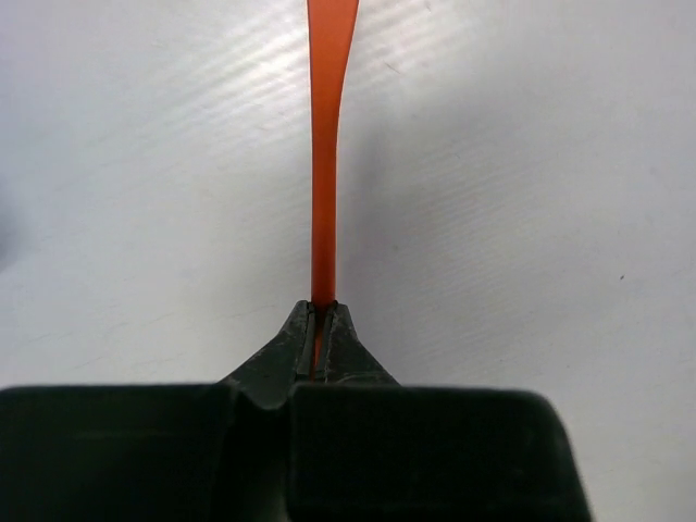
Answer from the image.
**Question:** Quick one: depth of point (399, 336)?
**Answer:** 21.1 cm

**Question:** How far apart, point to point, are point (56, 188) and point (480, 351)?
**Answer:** 21.4 cm

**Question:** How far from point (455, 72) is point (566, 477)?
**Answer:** 16.7 cm

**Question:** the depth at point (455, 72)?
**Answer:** 16.7 cm

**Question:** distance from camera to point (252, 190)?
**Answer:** 18.7 cm

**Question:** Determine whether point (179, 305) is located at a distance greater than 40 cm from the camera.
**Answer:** no

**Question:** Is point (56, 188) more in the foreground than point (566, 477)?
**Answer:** no

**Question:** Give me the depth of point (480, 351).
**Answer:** 21.3 cm

